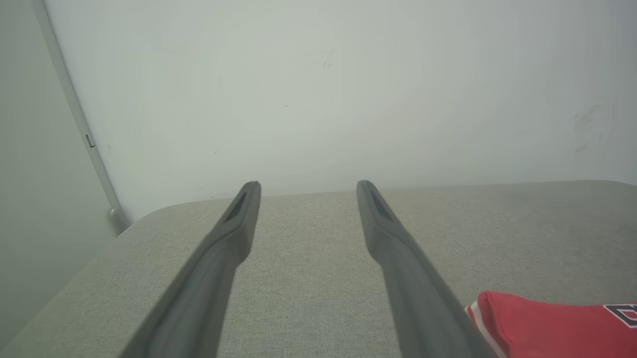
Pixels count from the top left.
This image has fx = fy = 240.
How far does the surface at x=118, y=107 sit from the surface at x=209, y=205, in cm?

40.2 centimetres.

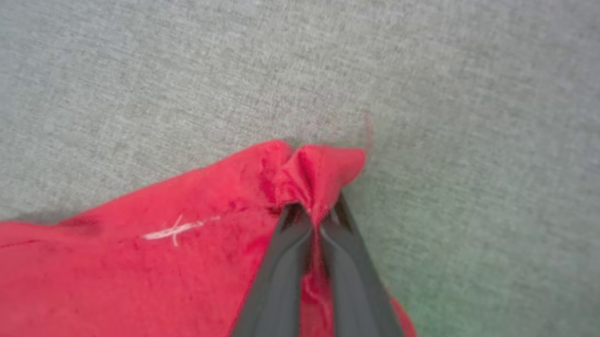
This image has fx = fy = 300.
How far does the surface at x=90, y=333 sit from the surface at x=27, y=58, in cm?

10.6 centimetres.

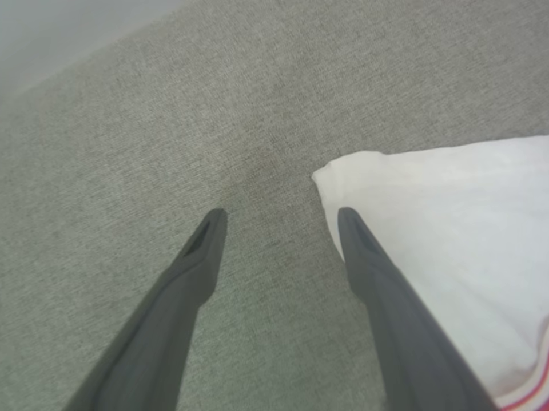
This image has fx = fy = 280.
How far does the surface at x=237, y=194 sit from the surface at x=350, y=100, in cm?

7.7 centimetres.

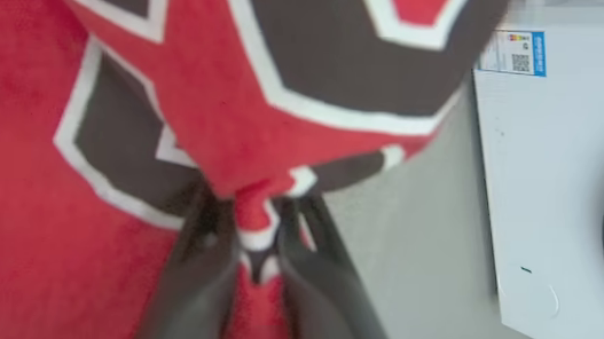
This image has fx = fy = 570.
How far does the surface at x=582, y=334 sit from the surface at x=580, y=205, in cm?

23.4 centimetres.

